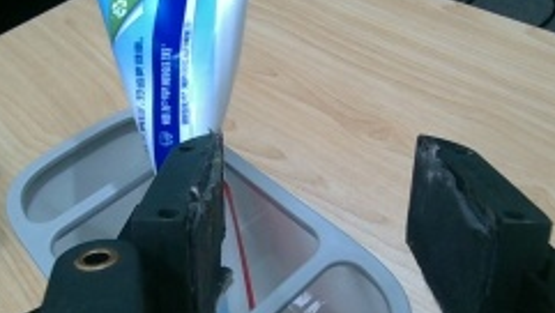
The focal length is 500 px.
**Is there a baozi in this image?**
no

**Which sits closer to the camera, pixel [546, 35] or pixel [526, 261], in this frame?**
pixel [526, 261]

**In terms of depth, which comes first from the camera: pixel [346, 224] or the toothpaste tube? Answer 'NOT_FOUND' if you can't see it.**
toothpaste tube

**How far does pixel [392, 201] sit from pixel [473, 12]? (in meters) Just the number.**
0.225

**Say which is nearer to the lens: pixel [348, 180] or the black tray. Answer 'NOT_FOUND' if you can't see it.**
NOT_FOUND

